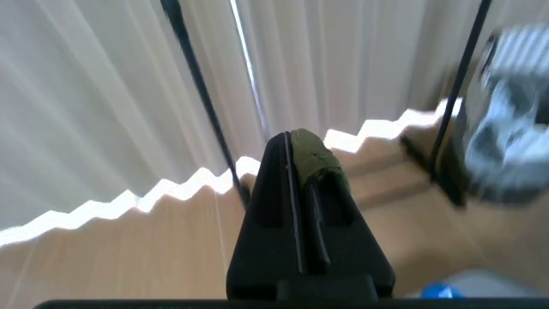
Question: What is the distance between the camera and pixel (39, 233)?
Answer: About 1.235 m

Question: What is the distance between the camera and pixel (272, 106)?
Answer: About 1.048 m

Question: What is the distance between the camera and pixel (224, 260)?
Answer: About 1.009 m

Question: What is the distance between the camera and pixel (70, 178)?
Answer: About 1.102 m

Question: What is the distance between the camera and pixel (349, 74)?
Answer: About 1.012 m

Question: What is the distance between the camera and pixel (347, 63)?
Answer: About 0.984 m

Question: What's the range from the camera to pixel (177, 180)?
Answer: About 1.226 m

